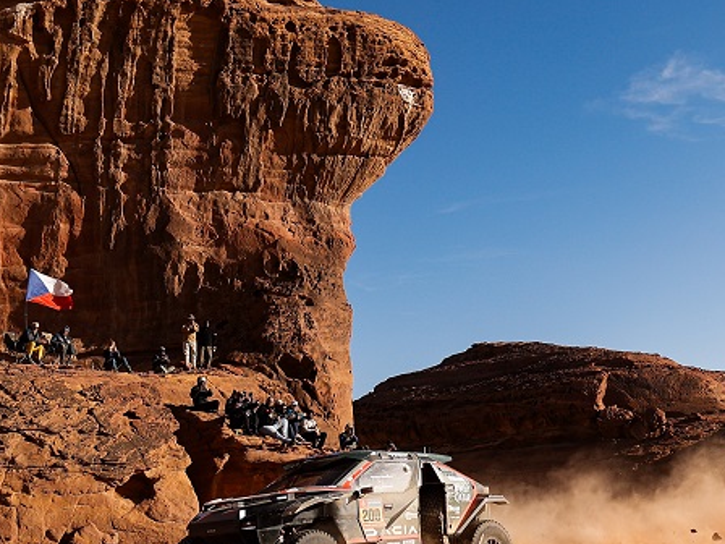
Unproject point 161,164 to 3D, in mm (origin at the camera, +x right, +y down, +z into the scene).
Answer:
(-6338, -3461, 32382)

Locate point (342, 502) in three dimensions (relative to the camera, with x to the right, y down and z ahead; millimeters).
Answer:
(-190, 2476, 10571)

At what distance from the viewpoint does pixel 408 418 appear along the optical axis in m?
49.3

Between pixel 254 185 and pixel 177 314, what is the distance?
5283mm

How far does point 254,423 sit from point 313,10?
20.5 meters

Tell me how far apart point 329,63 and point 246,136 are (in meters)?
4.05

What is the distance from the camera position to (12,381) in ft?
54.3

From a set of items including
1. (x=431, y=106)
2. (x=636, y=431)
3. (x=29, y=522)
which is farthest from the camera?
(x=636, y=431)

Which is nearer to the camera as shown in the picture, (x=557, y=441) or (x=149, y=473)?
(x=149, y=473)

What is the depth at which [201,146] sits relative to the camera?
33.1m

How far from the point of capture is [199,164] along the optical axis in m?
32.9

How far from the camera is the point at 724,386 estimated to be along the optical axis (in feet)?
162

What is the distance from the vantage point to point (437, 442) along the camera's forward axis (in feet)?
158

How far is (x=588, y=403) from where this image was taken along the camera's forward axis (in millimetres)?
45044

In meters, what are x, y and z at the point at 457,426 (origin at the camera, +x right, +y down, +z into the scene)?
(4.74, 7.63, 47.77)

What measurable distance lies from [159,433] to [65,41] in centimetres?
1930

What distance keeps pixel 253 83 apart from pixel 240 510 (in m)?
24.9

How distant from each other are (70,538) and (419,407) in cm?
3543

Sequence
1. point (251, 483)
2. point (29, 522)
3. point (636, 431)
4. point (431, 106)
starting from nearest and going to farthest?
point (29, 522)
point (251, 483)
point (431, 106)
point (636, 431)

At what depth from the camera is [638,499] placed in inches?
1274

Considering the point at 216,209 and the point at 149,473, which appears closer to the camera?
the point at 149,473

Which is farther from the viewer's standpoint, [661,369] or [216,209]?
[661,369]

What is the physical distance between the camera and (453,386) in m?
50.6
